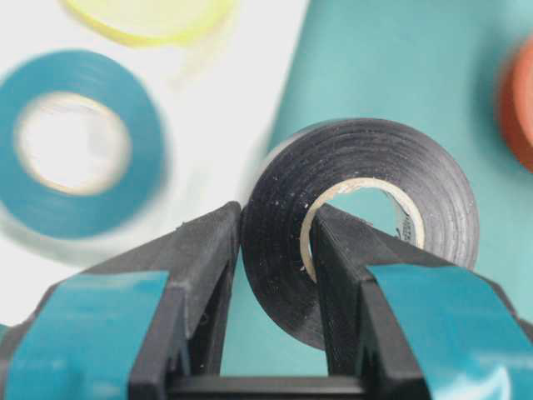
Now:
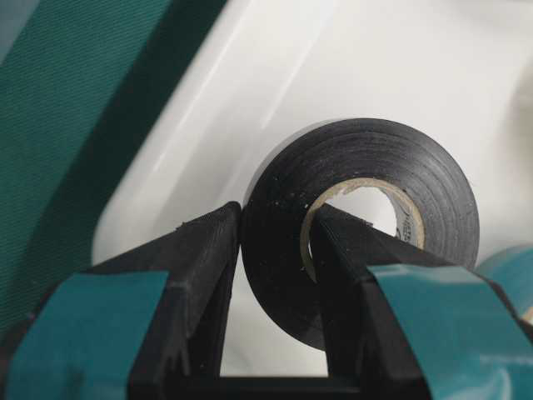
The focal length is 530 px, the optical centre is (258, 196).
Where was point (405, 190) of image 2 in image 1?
moved
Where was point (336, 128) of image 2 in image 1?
moved
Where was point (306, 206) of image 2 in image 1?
moved
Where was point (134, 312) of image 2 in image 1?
on the gripper
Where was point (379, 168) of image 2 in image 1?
moved
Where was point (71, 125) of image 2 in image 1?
out of view
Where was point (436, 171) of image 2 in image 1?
moved
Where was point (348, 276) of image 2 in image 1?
on the gripper
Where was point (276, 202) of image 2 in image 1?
moved
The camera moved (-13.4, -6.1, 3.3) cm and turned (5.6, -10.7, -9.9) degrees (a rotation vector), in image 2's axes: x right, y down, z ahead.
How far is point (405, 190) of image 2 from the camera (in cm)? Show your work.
In image 1: it moved, so can't triangulate
Depth by eye ~ 14.3 cm
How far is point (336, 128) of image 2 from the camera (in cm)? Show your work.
In image 1: it moved, so can't triangulate
Depth by eye ~ 14.4 cm
